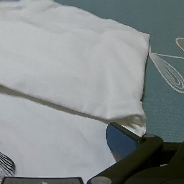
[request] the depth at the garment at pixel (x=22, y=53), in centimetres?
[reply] 21 cm
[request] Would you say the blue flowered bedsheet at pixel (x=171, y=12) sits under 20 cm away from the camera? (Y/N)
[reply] N
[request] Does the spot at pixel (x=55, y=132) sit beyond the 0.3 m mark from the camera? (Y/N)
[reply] N
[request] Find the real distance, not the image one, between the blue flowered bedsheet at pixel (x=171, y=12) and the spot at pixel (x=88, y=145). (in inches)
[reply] 14 in
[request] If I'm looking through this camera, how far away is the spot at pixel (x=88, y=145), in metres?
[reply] 0.15 m
